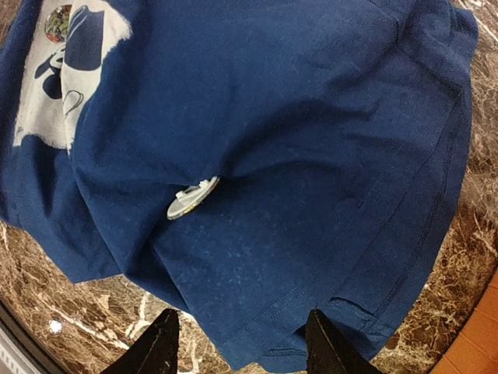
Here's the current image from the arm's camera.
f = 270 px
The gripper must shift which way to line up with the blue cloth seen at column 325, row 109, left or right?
right

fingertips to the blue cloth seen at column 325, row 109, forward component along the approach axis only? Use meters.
0.108 m

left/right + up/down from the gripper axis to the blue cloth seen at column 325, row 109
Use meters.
right 0.054 m, up 0.063 m

